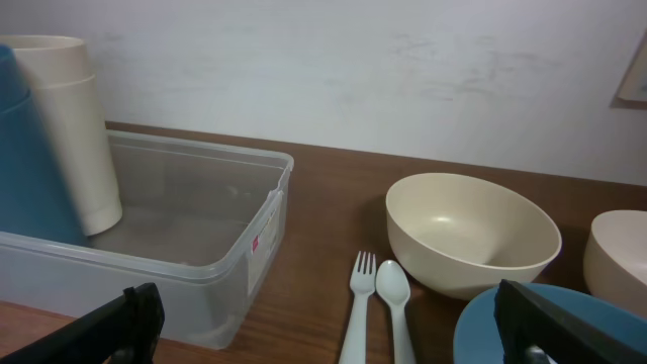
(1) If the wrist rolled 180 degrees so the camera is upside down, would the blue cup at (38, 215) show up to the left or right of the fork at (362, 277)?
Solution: right
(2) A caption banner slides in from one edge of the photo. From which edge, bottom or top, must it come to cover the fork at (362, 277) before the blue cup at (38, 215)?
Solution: bottom
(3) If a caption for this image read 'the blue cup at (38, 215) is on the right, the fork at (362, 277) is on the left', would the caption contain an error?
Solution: yes
